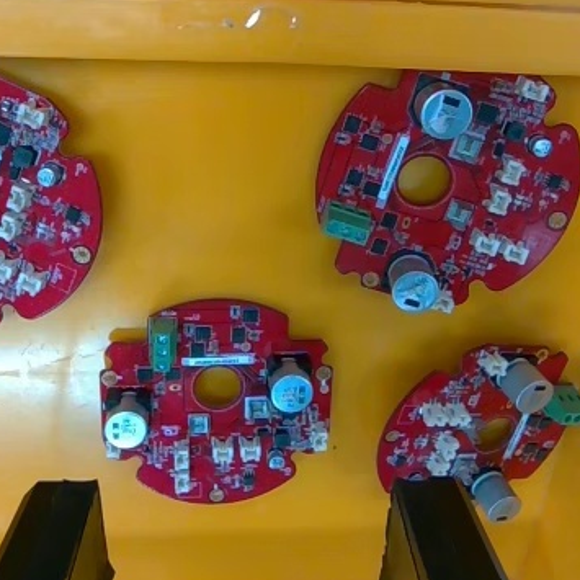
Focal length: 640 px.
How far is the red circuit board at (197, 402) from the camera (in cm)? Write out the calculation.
Physical size ≈ 9.1 cm
Endpoints: (102, 402), (330, 402)
Apparent size = 330 - 102 = 228 px
Depth = focal length × physical size / apparent size = 640 × 9.1 / 228 = 25.5 cm
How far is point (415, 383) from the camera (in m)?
0.269
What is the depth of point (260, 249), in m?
0.239
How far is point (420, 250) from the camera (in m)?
0.234
